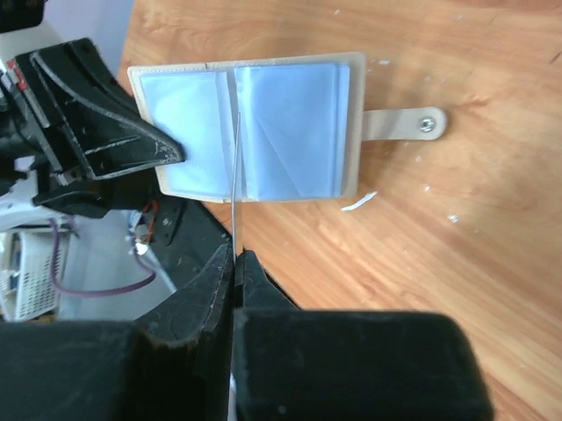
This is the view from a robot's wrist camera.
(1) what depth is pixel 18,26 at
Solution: approx. 25.2 centimetres
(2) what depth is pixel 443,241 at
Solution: approx. 25.5 centimetres
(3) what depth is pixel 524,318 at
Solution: approx. 22.3 centimetres
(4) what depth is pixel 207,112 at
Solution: approx. 24.6 centimetres
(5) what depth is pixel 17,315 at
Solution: approx. 80.8 centimetres
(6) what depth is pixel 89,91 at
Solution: approx. 26.0 centimetres
